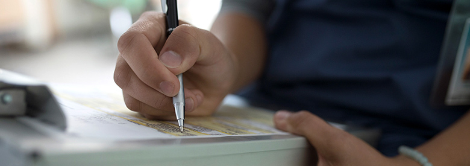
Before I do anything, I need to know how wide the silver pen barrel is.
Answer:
0.009 m
